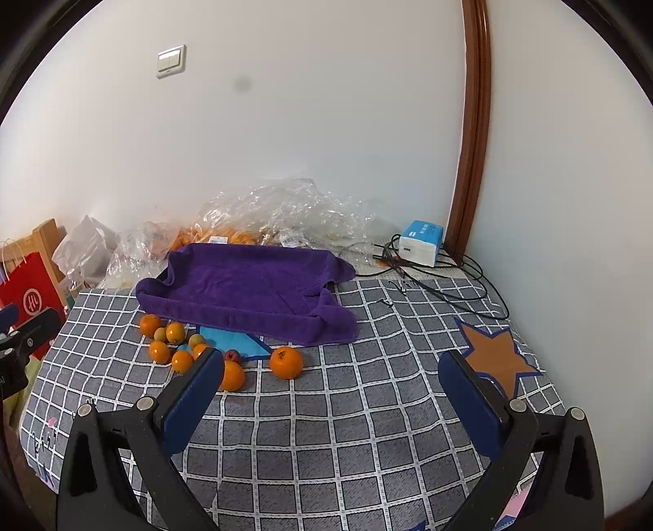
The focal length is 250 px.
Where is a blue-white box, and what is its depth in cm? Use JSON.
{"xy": [420, 242], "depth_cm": 53.2}
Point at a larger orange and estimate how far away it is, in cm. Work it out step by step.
Pixel: (286, 362)
Opposite edges: (269, 362), (303, 362)
Size in the image = 303 - 269 = 34 px
Physical size: about 4.1 cm
Depth = focal length * physical size / size in the image = 250 * 4.1 / 34 = 30.1 cm
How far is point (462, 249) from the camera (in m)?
0.670
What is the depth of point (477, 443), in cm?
6.3
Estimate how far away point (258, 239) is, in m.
0.568
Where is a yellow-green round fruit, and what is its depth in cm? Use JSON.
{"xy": [196, 340], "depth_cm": 31.1}
